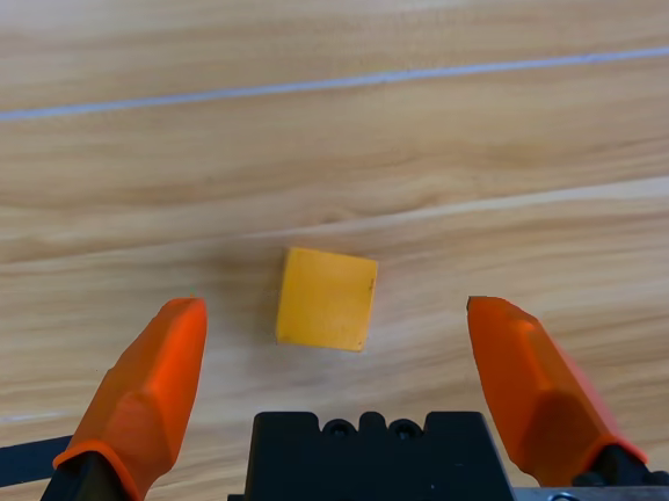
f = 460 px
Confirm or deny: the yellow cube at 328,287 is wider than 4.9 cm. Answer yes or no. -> no
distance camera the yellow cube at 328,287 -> 19.0 cm
